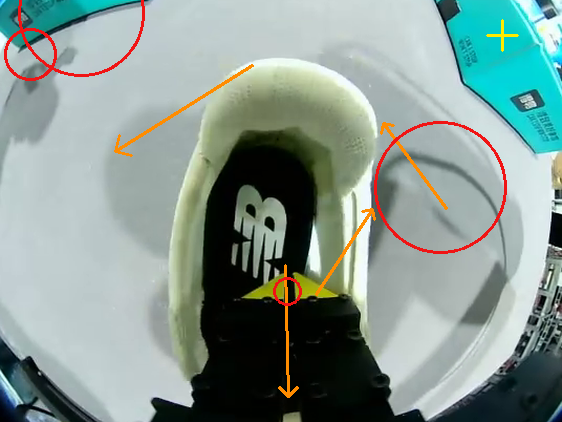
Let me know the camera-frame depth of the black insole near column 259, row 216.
11.7 centimeters
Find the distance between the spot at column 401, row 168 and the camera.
17.3 centimeters
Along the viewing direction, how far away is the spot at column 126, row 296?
14.7 centimeters
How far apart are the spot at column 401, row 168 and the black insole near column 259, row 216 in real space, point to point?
13.6 centimeters
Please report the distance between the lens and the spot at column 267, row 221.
11.8 centimeters
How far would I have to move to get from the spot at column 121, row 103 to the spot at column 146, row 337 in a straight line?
20.6 centimeters
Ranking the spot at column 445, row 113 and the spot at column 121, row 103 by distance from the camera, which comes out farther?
the spot at column 445, row 113
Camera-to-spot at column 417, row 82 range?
17.3 centimeters
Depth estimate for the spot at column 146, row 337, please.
15.0 centimeters
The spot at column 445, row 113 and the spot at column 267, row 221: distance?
22.7 centimeters
